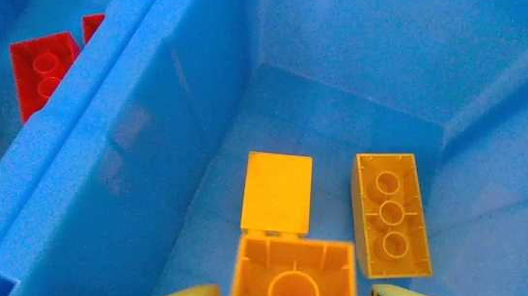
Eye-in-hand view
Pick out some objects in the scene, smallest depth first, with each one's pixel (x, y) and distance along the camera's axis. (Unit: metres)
- red toy brick: [39, 65], 0.206 m
- red toy brick: [92, 22], 0.215 m

